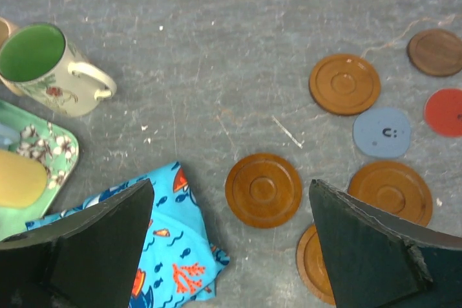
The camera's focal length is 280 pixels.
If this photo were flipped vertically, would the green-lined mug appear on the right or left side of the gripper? Left.
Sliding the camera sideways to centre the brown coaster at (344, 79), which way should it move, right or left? Right.
